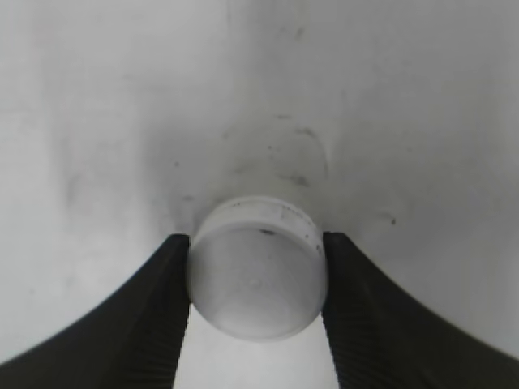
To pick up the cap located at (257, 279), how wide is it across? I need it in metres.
0.036 m
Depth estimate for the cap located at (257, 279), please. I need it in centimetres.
10.3 cm
